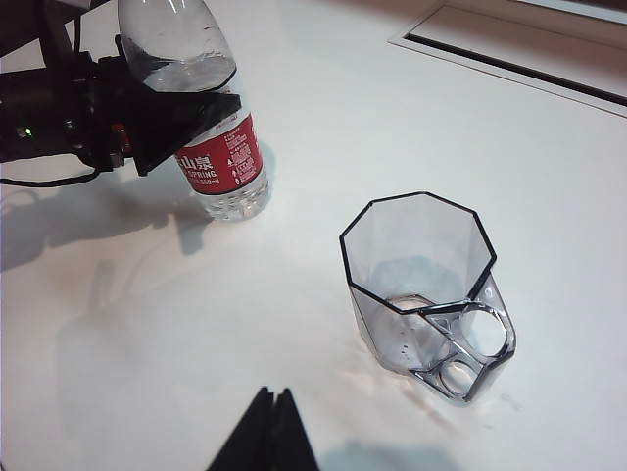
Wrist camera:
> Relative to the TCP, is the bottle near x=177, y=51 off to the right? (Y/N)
N.
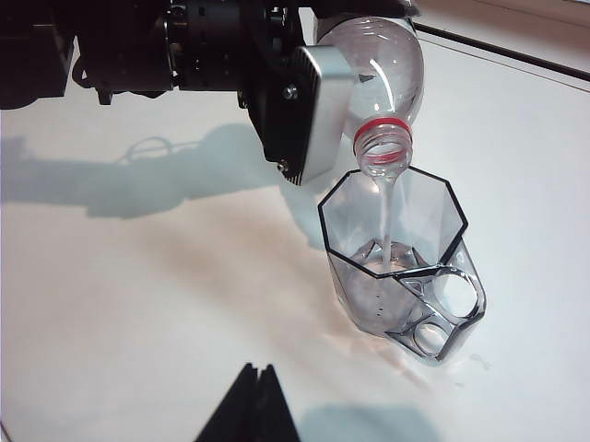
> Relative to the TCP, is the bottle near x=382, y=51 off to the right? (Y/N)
Y.
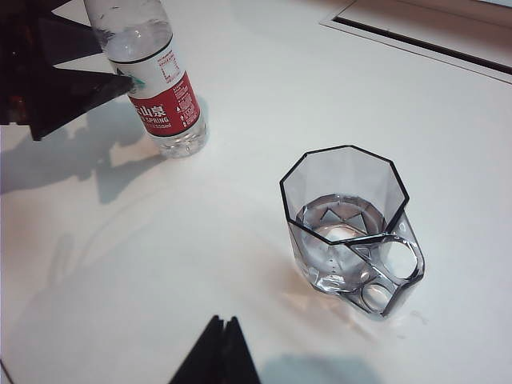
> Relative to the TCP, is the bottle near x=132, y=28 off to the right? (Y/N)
N.
